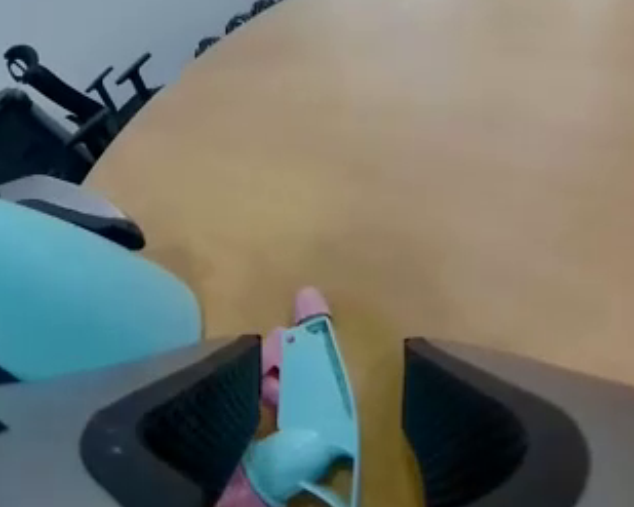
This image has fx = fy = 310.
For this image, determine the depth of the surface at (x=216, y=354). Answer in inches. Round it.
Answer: Estimated at 4 in.
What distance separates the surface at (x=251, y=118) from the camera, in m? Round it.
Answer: 0.28 m or so.
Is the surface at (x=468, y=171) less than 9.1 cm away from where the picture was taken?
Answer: No
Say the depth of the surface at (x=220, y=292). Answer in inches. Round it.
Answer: About 7 in from the camera.
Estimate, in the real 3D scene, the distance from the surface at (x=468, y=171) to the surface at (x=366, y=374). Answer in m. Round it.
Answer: I get 0.11 m.
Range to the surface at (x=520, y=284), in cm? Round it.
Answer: The depth is 11 cm.
